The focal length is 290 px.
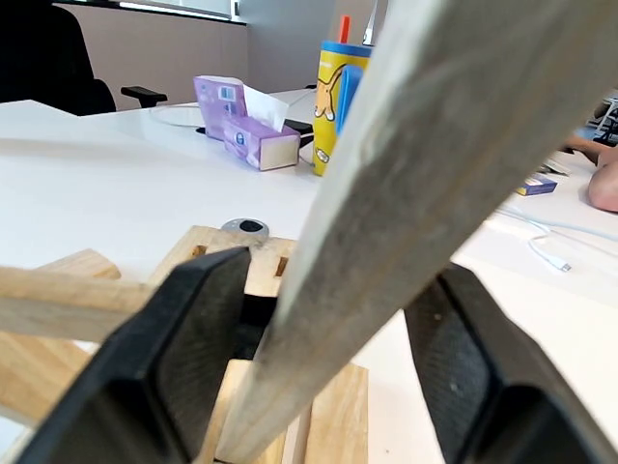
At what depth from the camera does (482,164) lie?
0.052 metres

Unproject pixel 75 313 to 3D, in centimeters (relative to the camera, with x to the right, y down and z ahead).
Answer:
(-7.5, 2.1, 9.2)

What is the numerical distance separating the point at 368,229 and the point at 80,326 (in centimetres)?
9.8

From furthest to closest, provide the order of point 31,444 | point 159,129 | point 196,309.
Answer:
point 159,129
point 196,309
point 31,444

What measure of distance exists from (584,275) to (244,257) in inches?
15.88

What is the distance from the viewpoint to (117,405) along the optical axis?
0.169ft

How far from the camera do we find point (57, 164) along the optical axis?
39.7 cm

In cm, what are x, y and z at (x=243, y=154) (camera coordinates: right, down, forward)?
(-11.5, -15.1, 48.1)

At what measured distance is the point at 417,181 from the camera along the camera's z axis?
0.052m

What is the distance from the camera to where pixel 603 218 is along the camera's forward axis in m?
0.452

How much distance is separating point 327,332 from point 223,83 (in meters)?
0.571

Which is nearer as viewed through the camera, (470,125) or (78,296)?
(470,125)

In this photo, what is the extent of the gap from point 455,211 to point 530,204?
1.721 ft

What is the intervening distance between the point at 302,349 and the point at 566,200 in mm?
607

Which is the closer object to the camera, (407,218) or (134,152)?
(407,218)

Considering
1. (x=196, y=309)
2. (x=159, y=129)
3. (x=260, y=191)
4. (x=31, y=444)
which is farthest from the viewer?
(x=159, y=129)

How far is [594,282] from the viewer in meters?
0.319

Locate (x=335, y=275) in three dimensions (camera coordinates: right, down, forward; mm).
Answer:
(5, 6, 62)

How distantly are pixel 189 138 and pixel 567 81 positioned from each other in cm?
58.4

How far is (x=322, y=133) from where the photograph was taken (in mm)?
458

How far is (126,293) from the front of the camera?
0.094m

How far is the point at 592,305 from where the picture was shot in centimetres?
28.7
